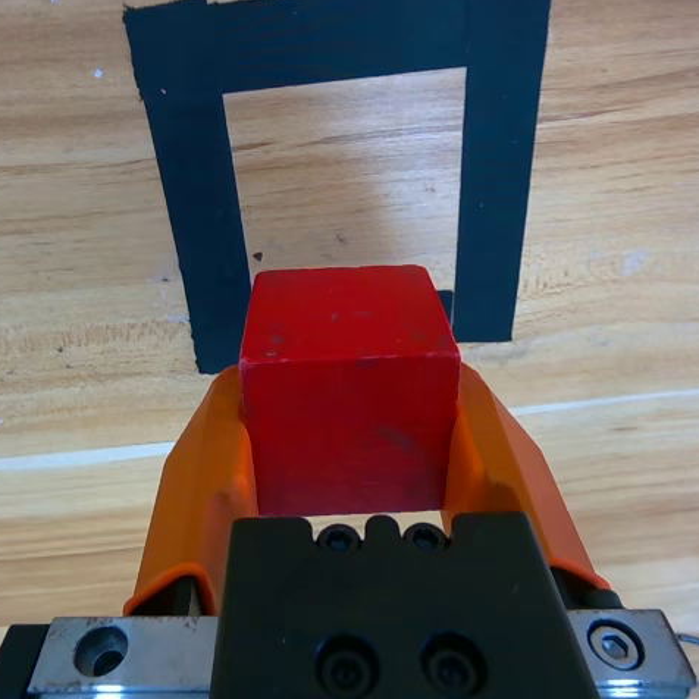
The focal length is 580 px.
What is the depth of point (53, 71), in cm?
14.1
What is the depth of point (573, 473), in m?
0.22
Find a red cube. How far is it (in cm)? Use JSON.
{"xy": [348, 354], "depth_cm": 10.3}
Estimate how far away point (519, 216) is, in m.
0.17
